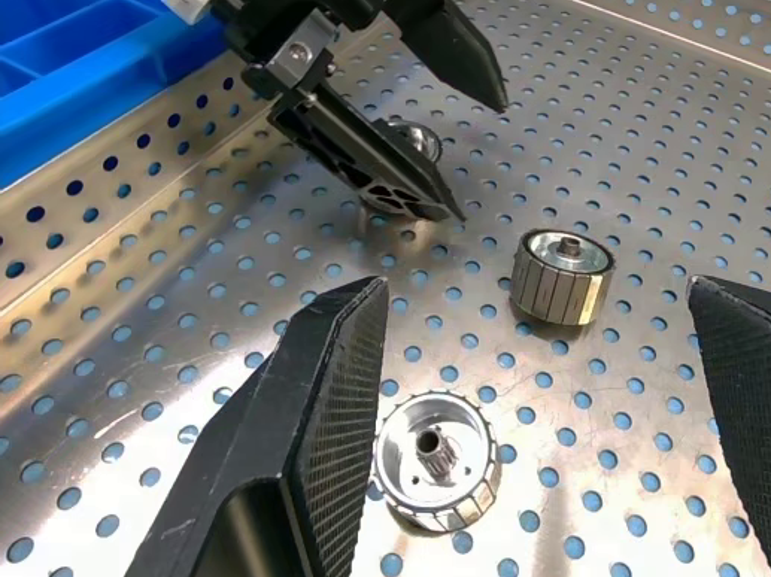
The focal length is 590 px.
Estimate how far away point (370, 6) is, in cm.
19.0
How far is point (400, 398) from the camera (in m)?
0.21
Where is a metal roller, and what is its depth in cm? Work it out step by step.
Pixel: (561, 276)
Edges: (514, 262), (605, 292)
Apparent size = √((605 − 514)² + (292 − 262)²) = 96 px
Actual size ≈ 3.5 cm
Depth = focal length × actual size ÷ apparent size = 590 × 3.5 ÷ 96 = 21.5 cm
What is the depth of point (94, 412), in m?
0.19
